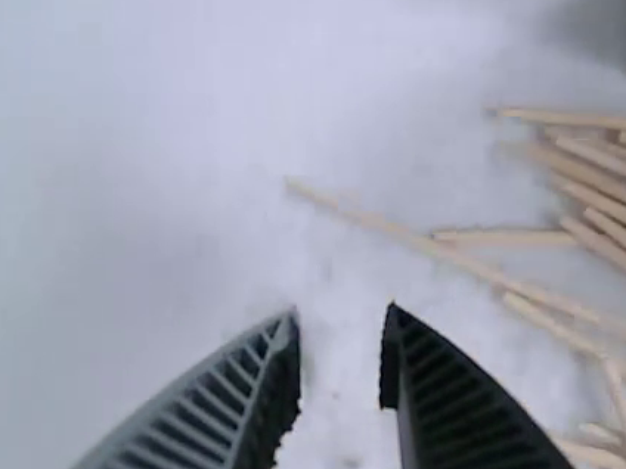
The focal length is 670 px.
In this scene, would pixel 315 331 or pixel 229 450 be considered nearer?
pixel 229 450

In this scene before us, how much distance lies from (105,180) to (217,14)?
8.4 cm

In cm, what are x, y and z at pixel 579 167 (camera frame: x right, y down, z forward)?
(9.1, -2.3, 22.8)

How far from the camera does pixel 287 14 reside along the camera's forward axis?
0.27 meters

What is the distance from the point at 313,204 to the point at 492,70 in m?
0.08

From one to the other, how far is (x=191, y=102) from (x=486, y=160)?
4.73 inches

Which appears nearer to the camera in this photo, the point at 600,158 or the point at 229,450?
the point at 229,450

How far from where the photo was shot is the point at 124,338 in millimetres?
260

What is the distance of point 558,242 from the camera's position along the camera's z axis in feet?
0.75

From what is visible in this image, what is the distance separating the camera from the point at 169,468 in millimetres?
95

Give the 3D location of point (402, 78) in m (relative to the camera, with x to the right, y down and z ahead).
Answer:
(0.034, -0.060, 0.254)

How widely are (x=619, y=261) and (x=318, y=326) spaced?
10.4 cm

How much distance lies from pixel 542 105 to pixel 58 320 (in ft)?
0.66

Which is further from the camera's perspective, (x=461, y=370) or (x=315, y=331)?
(x=315, y=331)

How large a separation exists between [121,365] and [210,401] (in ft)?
0.53

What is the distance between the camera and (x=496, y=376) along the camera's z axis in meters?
0.23

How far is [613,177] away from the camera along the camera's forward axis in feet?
0.74

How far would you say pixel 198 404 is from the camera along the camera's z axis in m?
0.11

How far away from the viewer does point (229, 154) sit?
10.41 inches

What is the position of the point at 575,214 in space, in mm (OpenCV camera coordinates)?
(90, -7, 229)

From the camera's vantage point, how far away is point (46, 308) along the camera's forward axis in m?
0.27
